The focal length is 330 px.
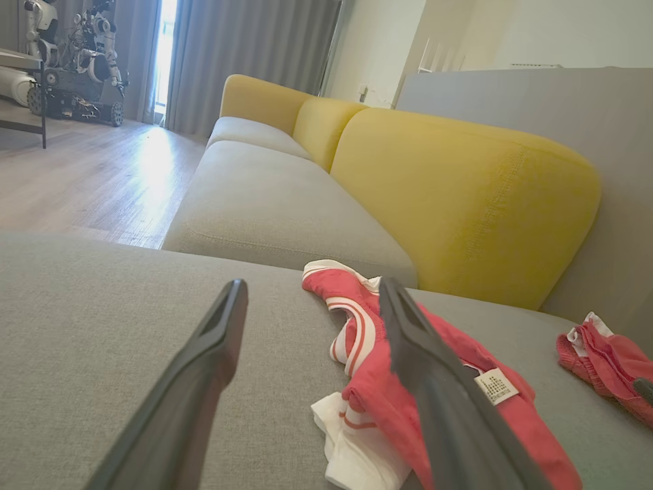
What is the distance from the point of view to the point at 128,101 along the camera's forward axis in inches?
122.89

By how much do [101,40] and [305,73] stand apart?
1818 mm

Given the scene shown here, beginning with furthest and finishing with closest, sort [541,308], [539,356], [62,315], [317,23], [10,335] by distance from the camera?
[317,23], [541,308], [539,356], [62,315], [10,335]

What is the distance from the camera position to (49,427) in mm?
192

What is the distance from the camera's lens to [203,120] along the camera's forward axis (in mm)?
3383

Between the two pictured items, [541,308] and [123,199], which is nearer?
[541,308]

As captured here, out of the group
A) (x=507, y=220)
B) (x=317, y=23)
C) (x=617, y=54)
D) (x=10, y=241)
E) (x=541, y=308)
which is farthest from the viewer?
(x=317, y=23)

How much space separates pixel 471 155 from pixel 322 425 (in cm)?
70.9

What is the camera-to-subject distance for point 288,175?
1.131 metres

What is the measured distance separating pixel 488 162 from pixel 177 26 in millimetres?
3411

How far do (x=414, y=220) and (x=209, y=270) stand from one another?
62.3 centimetres

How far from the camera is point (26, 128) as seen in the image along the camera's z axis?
171.9cm

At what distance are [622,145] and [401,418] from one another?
2.888 ft

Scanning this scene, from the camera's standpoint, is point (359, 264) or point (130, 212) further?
point (130, 212)

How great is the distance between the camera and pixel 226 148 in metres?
1.312

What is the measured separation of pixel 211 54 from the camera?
3184 mm

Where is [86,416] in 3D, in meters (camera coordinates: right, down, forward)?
(-0.161, 0.115, 0.206)

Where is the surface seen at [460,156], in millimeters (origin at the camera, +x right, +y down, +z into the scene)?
(315, -206, 802)

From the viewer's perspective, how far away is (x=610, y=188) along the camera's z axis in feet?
2.511

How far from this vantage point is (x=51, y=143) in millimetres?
1865

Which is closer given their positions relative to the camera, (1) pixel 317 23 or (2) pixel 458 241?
(2) pixel 458 241

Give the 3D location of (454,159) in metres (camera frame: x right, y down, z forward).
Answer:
(0.305, -0.204, 0.818)

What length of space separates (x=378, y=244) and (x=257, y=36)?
324.8cm
